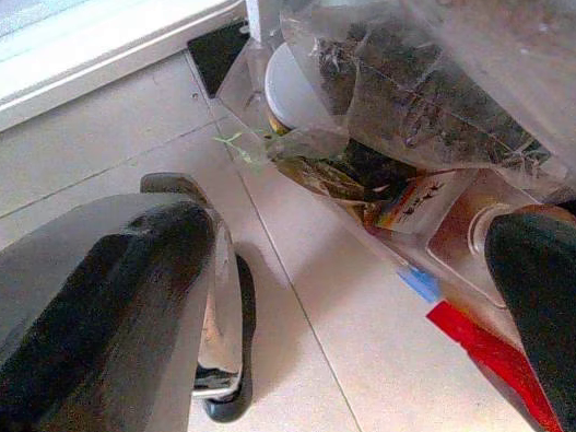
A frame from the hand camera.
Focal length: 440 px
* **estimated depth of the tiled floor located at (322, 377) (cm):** 58.2
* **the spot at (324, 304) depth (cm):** 58.7
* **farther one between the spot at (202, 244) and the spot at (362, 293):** spot at (362, 293)
